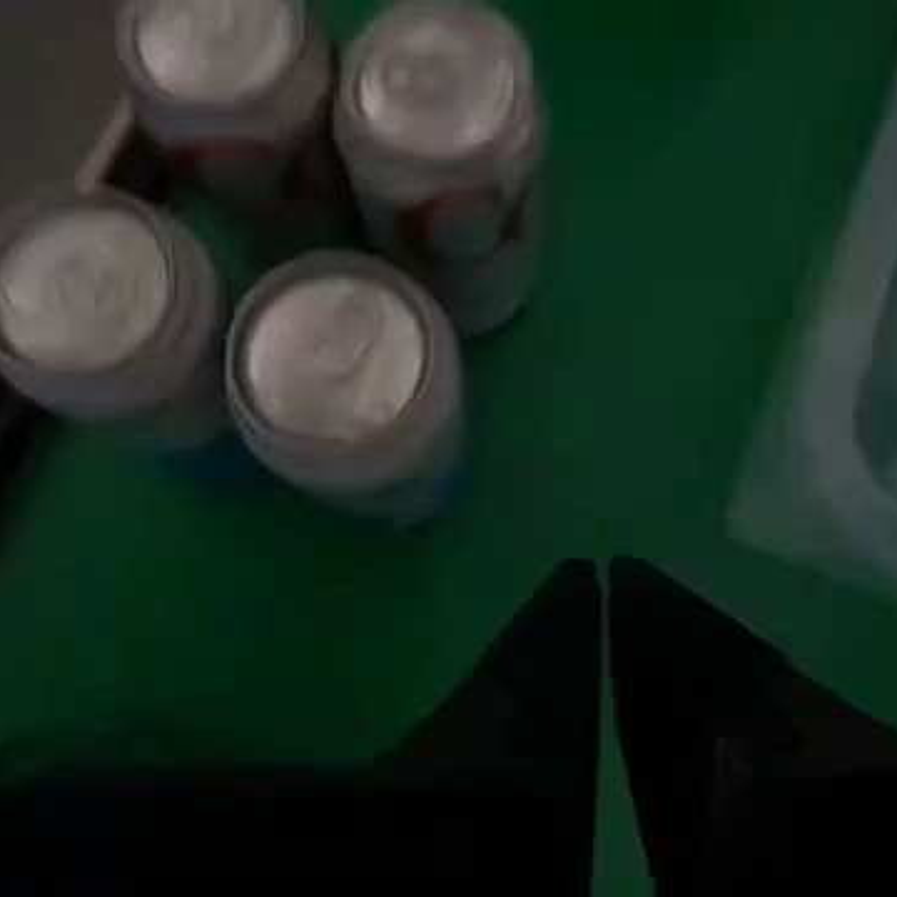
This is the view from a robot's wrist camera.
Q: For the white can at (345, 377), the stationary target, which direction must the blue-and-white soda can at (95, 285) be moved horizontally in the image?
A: right
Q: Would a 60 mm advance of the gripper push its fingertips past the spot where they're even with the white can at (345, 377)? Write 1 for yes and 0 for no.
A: 0
